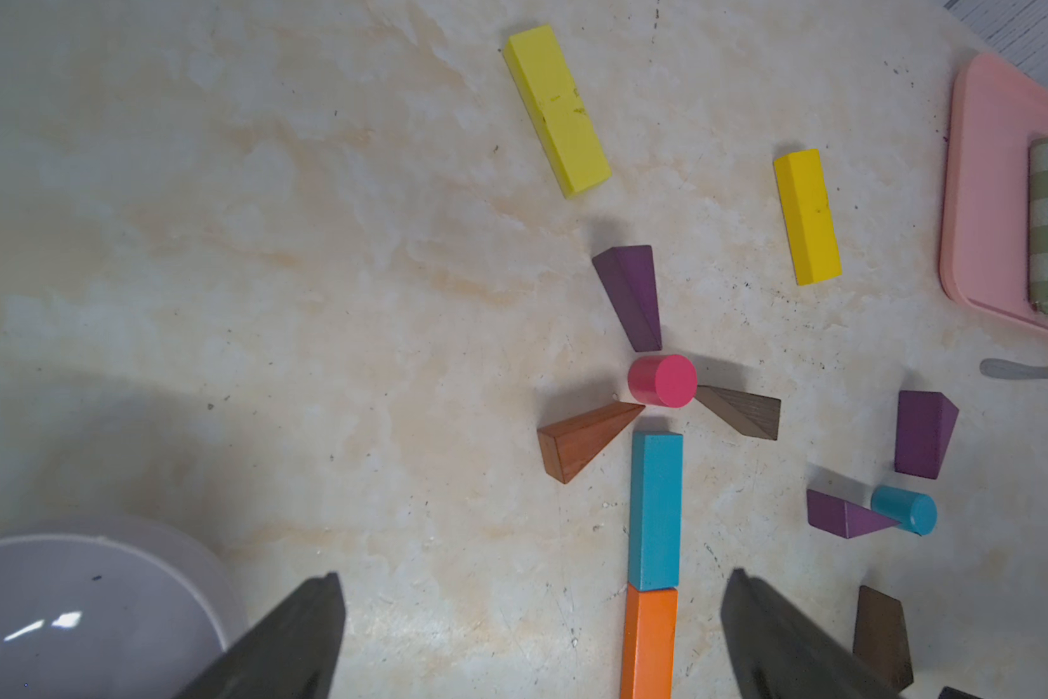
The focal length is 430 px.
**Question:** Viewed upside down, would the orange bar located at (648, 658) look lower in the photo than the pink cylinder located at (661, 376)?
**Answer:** No.

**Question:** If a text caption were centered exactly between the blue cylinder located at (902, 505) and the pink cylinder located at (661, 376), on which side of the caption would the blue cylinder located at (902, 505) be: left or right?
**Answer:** Right.

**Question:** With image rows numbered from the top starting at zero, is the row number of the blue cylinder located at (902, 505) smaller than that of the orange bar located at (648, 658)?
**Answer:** Yes.

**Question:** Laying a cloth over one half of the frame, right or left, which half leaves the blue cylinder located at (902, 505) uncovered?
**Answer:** Left.

